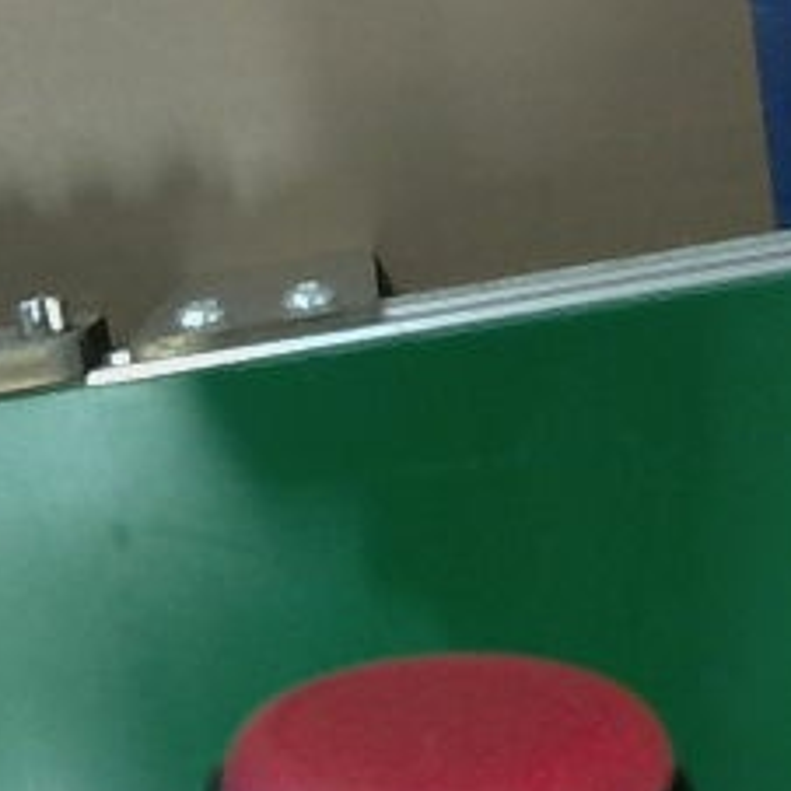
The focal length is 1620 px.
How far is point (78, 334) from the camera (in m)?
0.218
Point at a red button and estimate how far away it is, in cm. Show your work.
Pixel: (456, 761)
Endpoints: (229, 764), (670, 764)
Size in pixels = 670 - 229 = 441 px
Real size ≈ 3.9 cm
Depth = focal length × real size / size in pixels = 1620 × 3.9 / 441 = 14.3 cm
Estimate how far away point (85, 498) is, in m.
0.217
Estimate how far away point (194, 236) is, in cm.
27.9
